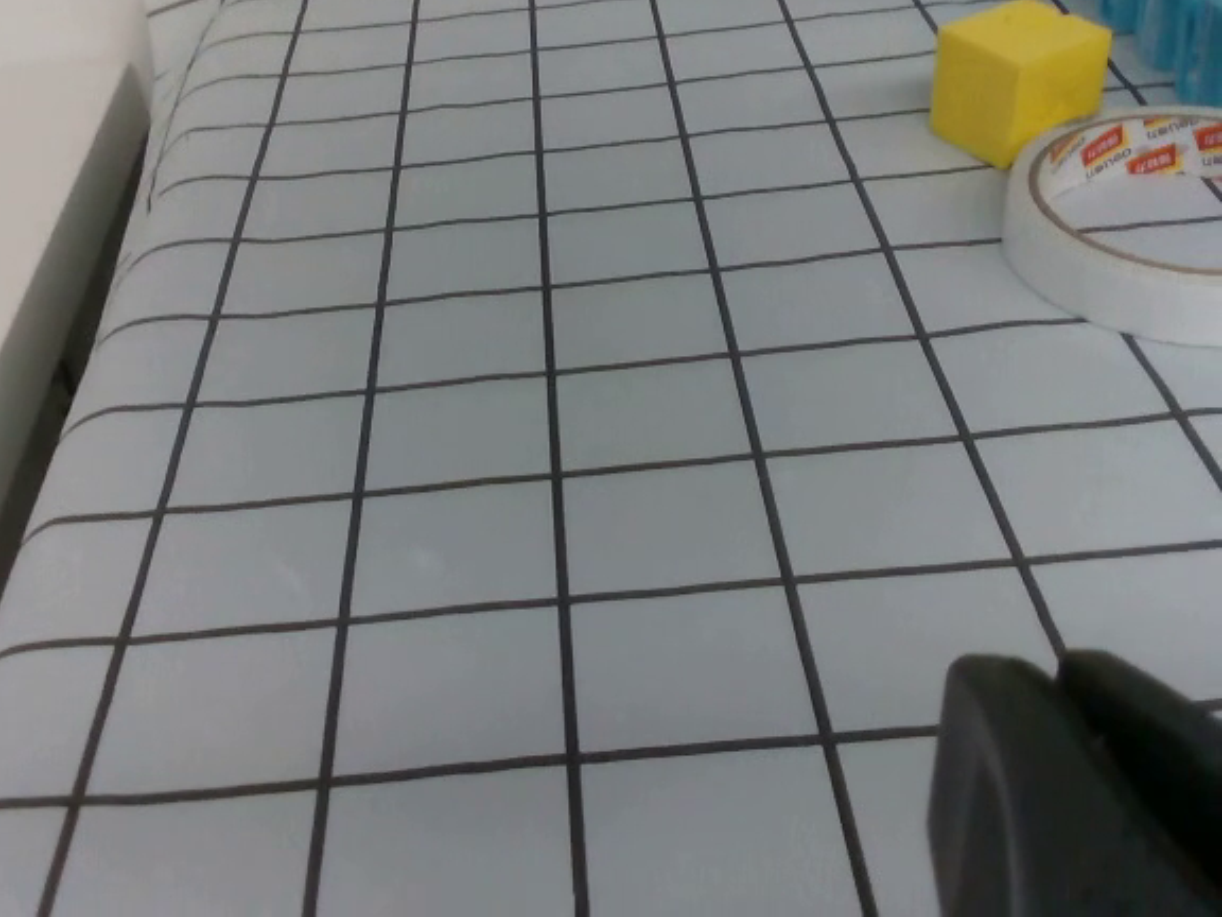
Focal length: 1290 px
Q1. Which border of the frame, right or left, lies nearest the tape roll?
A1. right

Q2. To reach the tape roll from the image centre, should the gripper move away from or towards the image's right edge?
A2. towards

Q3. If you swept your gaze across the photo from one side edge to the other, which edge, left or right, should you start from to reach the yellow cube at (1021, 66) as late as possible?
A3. left

